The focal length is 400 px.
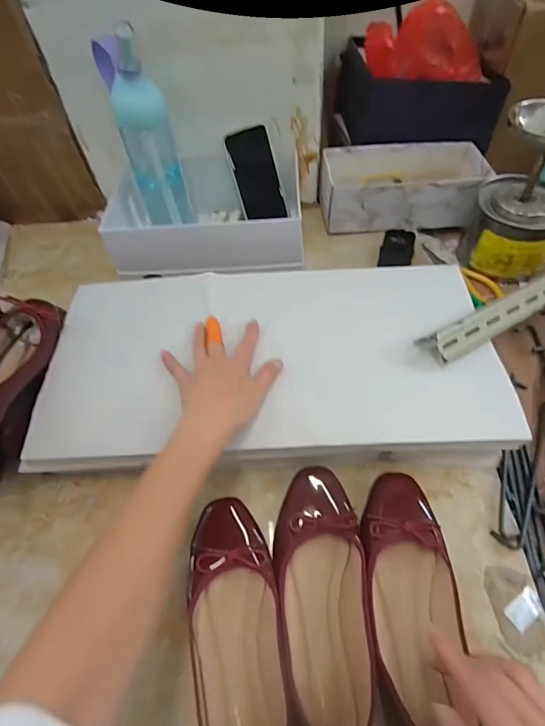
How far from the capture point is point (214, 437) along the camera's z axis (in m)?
0.364

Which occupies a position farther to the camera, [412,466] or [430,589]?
[412,466]

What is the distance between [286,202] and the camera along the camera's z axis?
27.84 inches

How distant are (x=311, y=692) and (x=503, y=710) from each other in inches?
6.54

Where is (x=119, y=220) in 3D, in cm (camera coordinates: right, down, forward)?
(-23.3, -21.7, 61.3)

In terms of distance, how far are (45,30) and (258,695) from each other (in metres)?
0.826

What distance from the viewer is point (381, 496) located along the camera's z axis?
43.9cm

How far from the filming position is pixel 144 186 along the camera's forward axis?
665mm

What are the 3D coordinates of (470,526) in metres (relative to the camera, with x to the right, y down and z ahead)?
(0.217, 0.179, 0.441)

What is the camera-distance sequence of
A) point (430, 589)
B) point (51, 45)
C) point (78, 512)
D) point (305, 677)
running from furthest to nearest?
point (51, 45) > point (78, 512) > point (430, 589) > point (305, 677)

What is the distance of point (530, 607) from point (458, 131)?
2.956ft

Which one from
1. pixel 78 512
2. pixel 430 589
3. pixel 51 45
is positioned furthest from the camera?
pixel 51 45

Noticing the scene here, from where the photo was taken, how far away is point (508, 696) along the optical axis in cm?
26.1

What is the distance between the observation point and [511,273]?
2.141 feet

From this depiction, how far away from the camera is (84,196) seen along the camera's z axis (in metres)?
0.797

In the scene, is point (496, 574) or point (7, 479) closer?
point (496, 574)

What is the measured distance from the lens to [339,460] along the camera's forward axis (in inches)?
19.02

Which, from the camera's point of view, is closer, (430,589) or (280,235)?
(430,589)

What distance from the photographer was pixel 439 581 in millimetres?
402

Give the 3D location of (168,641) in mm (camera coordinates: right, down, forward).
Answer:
(-103, 273, 395)

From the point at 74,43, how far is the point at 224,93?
215mm

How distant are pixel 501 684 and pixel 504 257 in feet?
1.836

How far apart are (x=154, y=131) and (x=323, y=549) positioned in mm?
611
